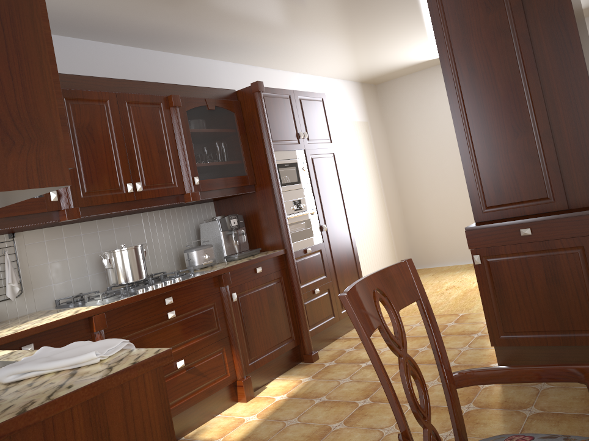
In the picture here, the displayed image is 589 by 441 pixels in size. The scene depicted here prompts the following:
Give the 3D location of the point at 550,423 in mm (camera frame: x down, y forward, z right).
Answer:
(847, 2333, 1072)

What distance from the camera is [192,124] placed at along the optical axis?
3.51m

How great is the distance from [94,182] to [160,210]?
94 centimetres

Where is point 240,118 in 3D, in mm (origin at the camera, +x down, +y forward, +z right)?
(-747, 3910, -396)

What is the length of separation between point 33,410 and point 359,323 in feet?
2.24

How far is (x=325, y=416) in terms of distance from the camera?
2.89 metres

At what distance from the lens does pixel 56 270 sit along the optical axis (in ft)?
10.3

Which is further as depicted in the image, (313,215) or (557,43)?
(313,215)

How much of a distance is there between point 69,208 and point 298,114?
2.15 metres

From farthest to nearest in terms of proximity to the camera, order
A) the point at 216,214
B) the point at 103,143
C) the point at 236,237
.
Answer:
the point at 216,214
the point at 236,237
the point at 103,143

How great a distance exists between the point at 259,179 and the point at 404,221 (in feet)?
11.6

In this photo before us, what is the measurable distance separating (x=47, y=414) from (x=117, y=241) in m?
2.45

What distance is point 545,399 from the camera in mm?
2567

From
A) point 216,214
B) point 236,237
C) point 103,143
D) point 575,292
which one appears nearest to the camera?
point 575,292

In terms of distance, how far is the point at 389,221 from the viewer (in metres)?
6.68

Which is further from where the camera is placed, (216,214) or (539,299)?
(216,214)

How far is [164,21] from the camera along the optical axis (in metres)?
3.41

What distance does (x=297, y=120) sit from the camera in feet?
14.1

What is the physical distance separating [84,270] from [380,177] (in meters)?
4.21

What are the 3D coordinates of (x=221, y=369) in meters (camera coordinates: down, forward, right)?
(0.87, 3.27, -0.43)

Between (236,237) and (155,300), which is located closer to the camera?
(155,300)

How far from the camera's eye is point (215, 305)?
3.30 metres

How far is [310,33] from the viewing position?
168 inches
